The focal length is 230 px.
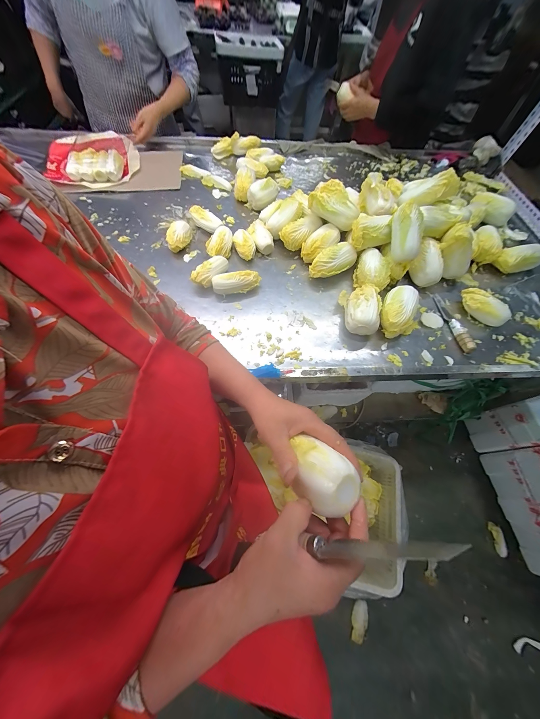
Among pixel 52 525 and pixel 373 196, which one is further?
pixel 373 196

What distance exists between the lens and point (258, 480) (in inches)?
23.20

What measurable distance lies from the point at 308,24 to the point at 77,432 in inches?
110.93

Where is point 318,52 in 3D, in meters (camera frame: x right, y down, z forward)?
(0.351, -2.226, 1.679)

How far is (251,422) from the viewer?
0.950 meters

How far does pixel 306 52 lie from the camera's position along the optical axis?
1.693 meters

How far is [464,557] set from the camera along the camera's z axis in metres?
1.035

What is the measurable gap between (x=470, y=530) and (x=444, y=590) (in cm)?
27.1

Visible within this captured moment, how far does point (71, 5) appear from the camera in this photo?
27.13 inches

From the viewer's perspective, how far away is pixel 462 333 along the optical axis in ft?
1.863

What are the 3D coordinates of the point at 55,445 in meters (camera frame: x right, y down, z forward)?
(-0.135, 0.055, 0.147)

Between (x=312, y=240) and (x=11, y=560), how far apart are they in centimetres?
73.1

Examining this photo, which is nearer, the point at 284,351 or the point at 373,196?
the point at 284,351

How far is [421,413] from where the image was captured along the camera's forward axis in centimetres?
107.6

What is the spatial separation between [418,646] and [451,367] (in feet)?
3.824

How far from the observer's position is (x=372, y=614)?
2.997 ft

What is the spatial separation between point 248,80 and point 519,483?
8.744ft

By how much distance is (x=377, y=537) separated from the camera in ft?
2.898

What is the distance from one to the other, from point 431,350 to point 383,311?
0.501 ft

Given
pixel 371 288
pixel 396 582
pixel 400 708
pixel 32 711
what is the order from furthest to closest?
pixel 400 708, pixel 396 582, pixel 371 288, pixel 32 711

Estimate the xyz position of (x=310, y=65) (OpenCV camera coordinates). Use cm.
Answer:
(30.4, -223.2, 176.0)

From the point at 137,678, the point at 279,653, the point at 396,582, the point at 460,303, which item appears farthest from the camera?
the point at 396,582

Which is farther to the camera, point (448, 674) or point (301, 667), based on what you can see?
point (448, 674)
